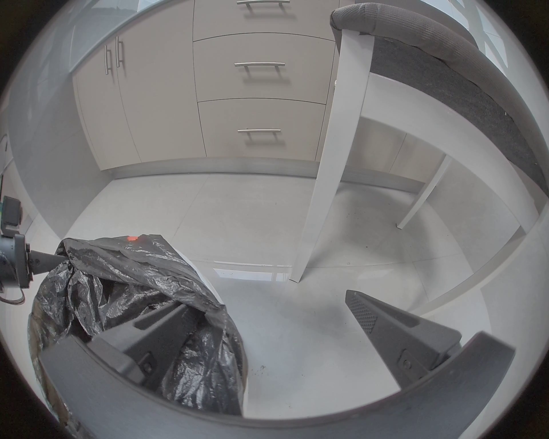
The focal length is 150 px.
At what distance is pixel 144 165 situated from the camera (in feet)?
1.990

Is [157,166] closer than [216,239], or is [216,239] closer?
[216,239]

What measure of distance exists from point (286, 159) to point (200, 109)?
0.404 meters

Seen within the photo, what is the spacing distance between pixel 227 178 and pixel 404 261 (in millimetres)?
777

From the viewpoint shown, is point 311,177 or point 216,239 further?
point 311,177

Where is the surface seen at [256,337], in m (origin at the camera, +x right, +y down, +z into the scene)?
(-0.038, 0.243, 0.256)

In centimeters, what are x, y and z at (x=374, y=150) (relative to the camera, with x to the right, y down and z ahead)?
(41.3, -28.7, 50.8)

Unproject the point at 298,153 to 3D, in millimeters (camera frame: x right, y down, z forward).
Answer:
(95, -262, 556)

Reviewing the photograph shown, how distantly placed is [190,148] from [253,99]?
320 mm

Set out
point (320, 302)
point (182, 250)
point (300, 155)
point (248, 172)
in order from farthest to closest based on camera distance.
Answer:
point (248, 172) > point (300, 155) > point (182, 250) > point (320, 302)

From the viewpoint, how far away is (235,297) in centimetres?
31.3

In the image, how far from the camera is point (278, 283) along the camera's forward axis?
344 mm

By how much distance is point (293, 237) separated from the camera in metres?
0.445

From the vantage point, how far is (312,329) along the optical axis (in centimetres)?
26.9

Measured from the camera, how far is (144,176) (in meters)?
0.663

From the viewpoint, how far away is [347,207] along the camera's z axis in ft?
1.832

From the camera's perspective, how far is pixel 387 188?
2.291 feet

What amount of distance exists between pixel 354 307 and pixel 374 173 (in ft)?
2.529

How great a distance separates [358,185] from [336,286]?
0.559 m

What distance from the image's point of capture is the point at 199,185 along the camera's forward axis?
23.92 inches

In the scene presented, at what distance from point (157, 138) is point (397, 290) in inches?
40.43

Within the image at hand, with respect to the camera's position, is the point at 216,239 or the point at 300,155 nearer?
the point at 216,239

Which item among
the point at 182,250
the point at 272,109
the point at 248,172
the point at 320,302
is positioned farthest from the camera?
the point at 248,172
